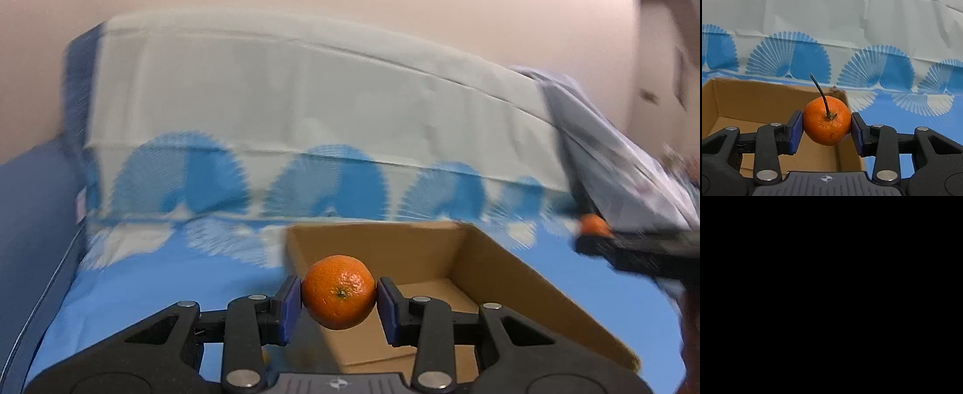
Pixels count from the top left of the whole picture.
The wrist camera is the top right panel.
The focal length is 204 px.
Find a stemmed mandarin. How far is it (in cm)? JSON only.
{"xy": [827, 121], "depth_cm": 12.7}
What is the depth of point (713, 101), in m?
0.395
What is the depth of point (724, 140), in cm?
8.1
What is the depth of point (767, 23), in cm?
61.0
